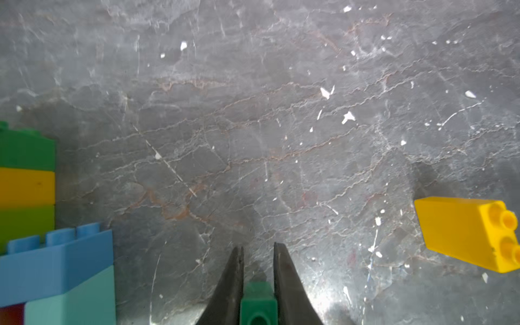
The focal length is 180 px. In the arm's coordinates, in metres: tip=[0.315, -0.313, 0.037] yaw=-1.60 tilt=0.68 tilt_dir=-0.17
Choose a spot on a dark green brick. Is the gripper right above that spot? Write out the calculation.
Dark green brick: at (257, 307)
Going straight down, the gripper lands at: (255, 246)
Gap right in the image ≈ -0.005 m
Gap up in the image ≈ -0.006 m
Image right, in the arm's axes = (cos(yaw), sin(yaw)) = (cos(-1.60), sin(-1.60)) = (-0.029, -1.000)
Image up, in the arm's axes = (-sin(yaw), cos(yaw)) = (1.000, -0.029)
Move = gap right × image right + gap up × image up = -0.005 × (-0.029, -1.000) + (-0.006) × (1.000, -0.029) = (-0.006, 0.005) m
Goal = tip + move = (0.315, -0.313) + (-0.006, 0.005) = (0.309, -0.308) m
Length of the move = √((-0.006)² + 0.005²) = 0.008 m
Lined up (within 0.02 m)? 0.008 < 0.02, so yes
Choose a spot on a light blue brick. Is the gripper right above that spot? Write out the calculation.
Light blue brick: at (76, 298)
Going straight down, the gripper lands at: (255, 246)
Gap right in the image ≈ -0.086 m
Gap up in the image ≈ -0.013 m
Image right, in the arm's axes = (cos(yaw), sin(yaw)) = (cos(-1.60), sin(-1.60)) = (-0.029, -1.000)
Image up, in the arm's axes = (-sin(yaw), cos(yaw)) = (1.000, -0.029)
Move = gap right × image right + gap up × image up = -0.086 × (-0.029, -1.000) + (-0.013) × (1.000, -0.029) = (-0.011, 0.086) m
Goal = tip + move = (0.315, -0.313) + (-0.011, 0.086) = (0.304, -0.227) m
Length of the move = √((-0.011)² + 0.086²) = 0.087 m
Lined up (within 0.02 m)? 0.087 ≥ 0.02, so no
